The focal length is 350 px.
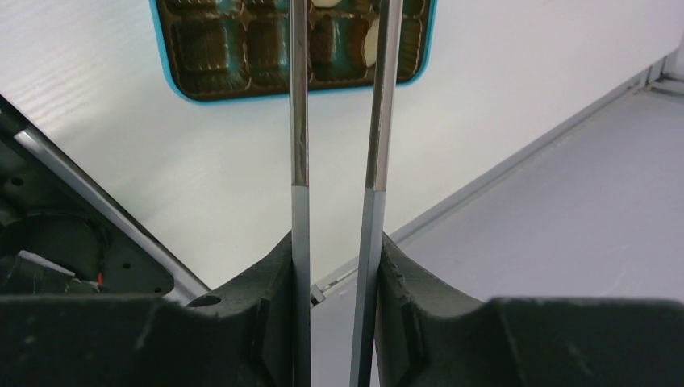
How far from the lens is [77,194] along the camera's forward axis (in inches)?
10.22

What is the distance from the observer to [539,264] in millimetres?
438

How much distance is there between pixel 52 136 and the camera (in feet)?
0.777

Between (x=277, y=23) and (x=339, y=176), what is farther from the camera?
(x=339, y=176)

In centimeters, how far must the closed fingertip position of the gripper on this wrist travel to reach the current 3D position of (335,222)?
23.7

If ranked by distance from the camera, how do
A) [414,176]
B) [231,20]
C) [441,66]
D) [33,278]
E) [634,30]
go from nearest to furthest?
[33,278] → [231,20] → [441,66] → [414,176] → [634,30]

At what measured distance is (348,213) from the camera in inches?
15.22

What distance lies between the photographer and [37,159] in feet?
0.784

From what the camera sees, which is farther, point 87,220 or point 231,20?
point 87,220

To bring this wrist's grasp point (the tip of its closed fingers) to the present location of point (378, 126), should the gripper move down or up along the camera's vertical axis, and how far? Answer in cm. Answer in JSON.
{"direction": "up", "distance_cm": 3.6}

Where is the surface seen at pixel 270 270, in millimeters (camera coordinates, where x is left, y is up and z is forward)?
(19, -21, 95)

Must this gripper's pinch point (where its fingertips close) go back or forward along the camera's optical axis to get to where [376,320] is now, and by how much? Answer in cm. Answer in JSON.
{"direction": "back", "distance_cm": 4.7}

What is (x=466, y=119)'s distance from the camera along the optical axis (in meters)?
0.392

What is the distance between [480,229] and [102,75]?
0.472 metres

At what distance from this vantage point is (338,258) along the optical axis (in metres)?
0.417

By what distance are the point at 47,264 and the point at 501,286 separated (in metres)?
0.446

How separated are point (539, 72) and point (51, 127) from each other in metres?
0.471

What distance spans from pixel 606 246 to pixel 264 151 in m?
0.420

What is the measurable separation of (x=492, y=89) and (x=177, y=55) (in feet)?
1.063

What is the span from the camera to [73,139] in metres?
0.243

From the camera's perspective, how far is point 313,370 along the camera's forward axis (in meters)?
0.450

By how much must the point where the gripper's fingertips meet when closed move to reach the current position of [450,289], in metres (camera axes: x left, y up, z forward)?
(-0.028, -0.006, -0.068)

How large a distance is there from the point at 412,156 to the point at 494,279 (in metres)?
0.200

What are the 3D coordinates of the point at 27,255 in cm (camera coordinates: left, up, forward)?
(17.8, -3.5, 19.6)

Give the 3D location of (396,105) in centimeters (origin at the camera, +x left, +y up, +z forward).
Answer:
(-5.5, 8.8, 34.3)

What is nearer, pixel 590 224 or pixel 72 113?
pixel 72 113

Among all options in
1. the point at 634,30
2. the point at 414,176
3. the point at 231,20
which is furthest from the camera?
the point at 634,30
